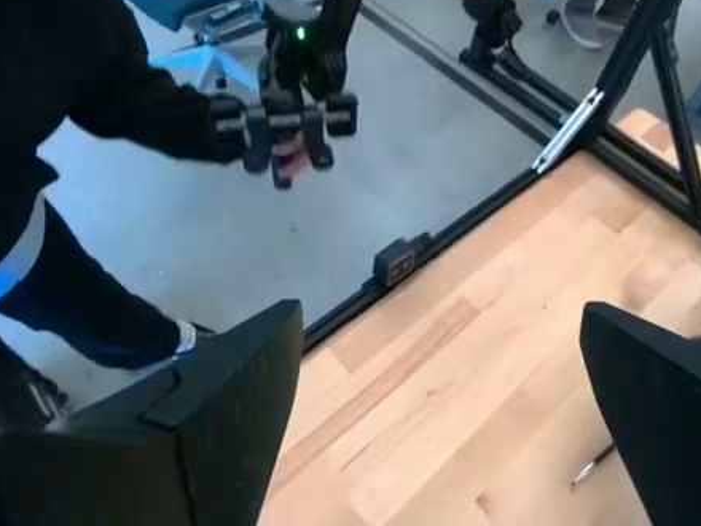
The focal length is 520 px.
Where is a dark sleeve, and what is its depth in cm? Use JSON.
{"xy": [148, 110], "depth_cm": 57.3}
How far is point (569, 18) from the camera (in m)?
2.651
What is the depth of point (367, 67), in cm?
230.0
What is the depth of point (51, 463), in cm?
4.0
